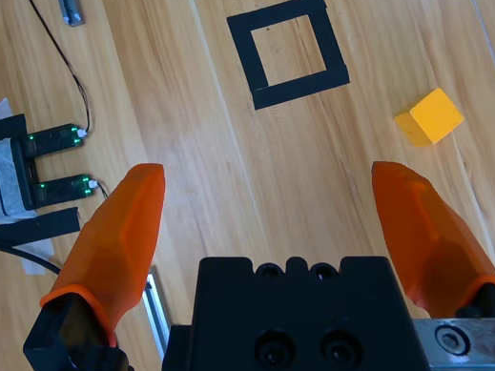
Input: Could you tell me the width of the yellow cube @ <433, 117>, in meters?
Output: 0.050 m.
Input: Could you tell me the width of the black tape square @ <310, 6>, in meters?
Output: 0.101 m.
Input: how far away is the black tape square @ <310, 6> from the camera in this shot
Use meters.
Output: 0.392 m.
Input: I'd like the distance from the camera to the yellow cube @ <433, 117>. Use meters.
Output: 0.346 m.
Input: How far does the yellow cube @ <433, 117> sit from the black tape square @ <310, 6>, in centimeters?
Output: 16.9 cm.
